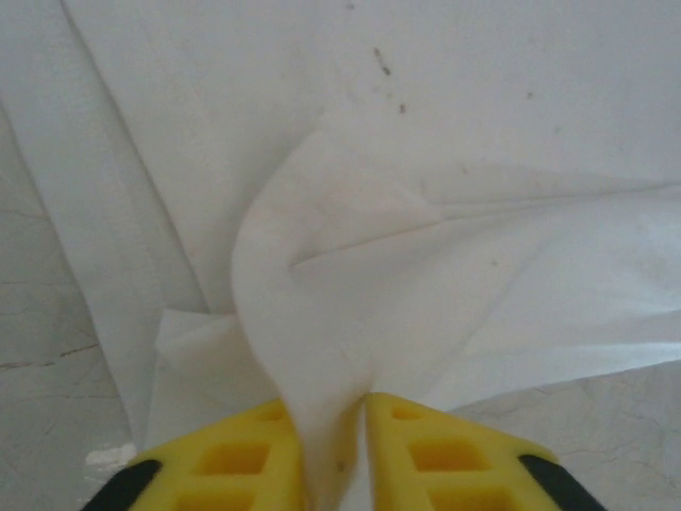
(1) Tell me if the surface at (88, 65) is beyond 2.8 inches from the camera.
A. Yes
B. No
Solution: A
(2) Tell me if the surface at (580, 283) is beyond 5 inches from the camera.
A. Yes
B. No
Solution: A
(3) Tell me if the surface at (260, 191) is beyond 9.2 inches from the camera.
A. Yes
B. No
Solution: B
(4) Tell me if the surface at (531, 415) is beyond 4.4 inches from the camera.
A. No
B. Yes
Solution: B
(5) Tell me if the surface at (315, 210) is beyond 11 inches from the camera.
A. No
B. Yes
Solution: A
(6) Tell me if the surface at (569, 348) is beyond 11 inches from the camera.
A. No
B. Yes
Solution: A
